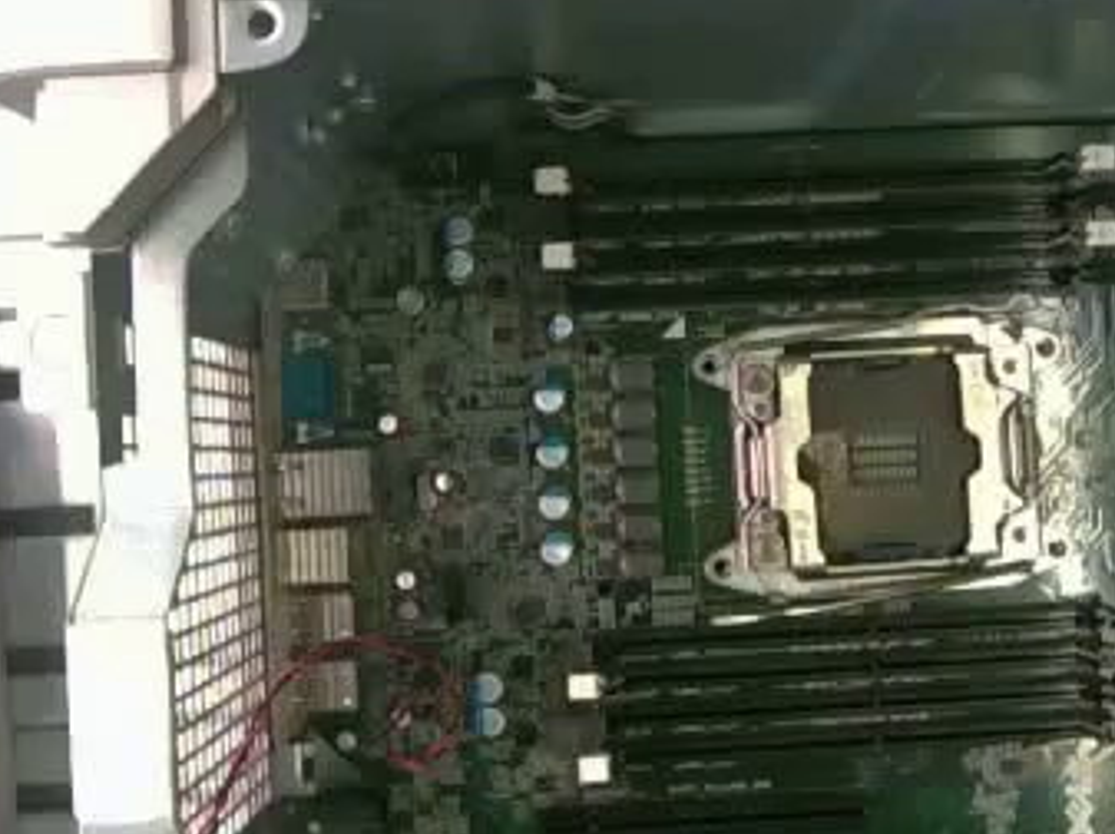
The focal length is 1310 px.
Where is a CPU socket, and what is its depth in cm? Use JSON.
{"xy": [885, 435], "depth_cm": 36.0}
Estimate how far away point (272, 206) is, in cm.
26.3
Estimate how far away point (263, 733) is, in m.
0.32
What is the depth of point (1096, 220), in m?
0.35
